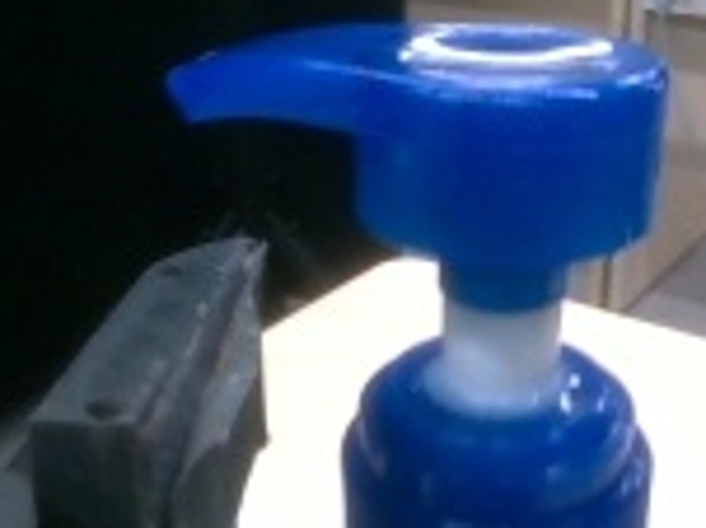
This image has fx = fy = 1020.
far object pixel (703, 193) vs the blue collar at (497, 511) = pixel (703, 193)
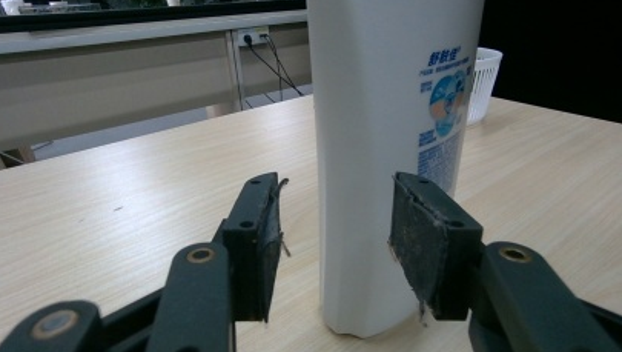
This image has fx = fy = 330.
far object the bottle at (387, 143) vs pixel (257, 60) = pixel (257, 60)
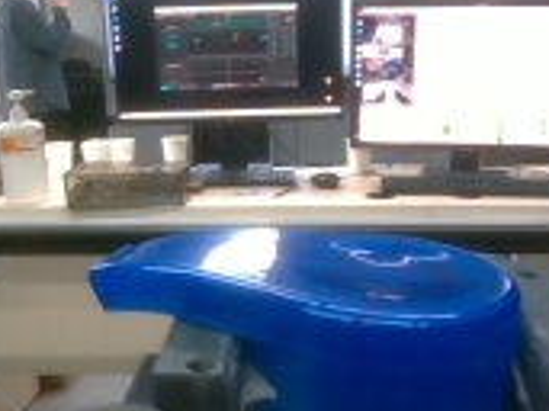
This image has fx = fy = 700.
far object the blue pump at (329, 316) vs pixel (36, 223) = pixel (36, 223)
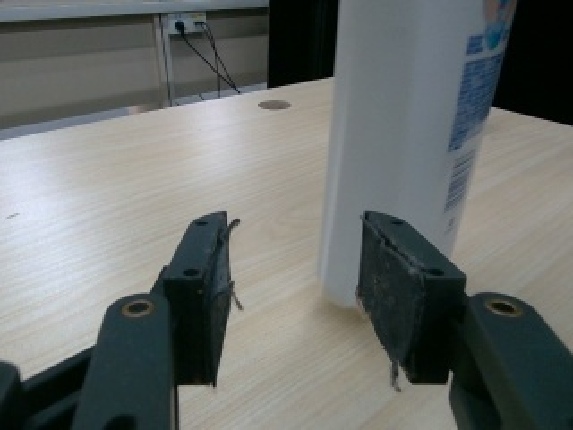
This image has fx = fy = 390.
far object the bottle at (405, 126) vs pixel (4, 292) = pixel (4, 292)
